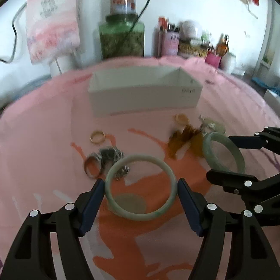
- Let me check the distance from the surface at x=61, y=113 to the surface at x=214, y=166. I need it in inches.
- Straight-line distance, the surface at x=61, y=113 to the surface at x=214, y=166: 10.0 in.
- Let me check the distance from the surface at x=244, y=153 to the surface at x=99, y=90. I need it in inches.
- Straight-line distance, the surface at x=244, y=153 to the surface at x=99, y=90: 9.5 in.
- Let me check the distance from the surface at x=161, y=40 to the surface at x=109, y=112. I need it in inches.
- Straight-line distance, the surface at x=161, y=40 to the surface at x=109, y=112: 12.7 in.
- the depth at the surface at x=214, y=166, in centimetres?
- The distance from the camera to the surface at x=214, y=166 is 12.5 cm.
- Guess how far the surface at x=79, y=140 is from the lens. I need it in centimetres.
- The surface at x=79, y=140 lies at roughly 17.3 cm from the camera.
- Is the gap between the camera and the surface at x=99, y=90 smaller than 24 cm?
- Yep.
